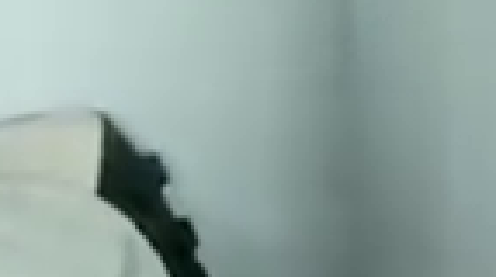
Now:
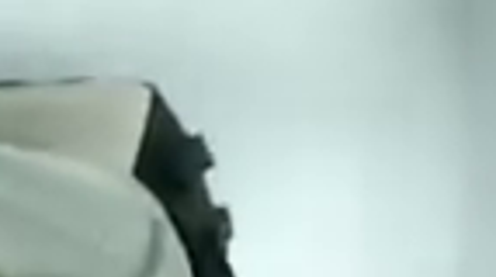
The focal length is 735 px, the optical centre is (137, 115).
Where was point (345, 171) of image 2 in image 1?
[129, 28]
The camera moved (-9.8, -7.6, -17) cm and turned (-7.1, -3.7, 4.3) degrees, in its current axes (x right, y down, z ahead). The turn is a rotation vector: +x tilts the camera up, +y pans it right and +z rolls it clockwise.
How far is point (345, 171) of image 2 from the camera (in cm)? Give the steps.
Match in image 1: (129, 28)
Lens distortion: too large to triangulate
Depth by eye ~ 36.1 cm
